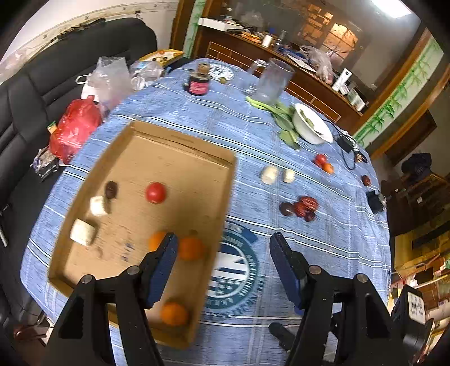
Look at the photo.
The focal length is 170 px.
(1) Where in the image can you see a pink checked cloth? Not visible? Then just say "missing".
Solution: missing
(2) Find the shallow cardboard tray. Give the pixel, then the depth in inches. Not visible? Then just say "missing".
Solution: 180,141, 11 inches
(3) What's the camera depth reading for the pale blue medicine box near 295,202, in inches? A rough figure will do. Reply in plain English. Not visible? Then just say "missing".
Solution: missing
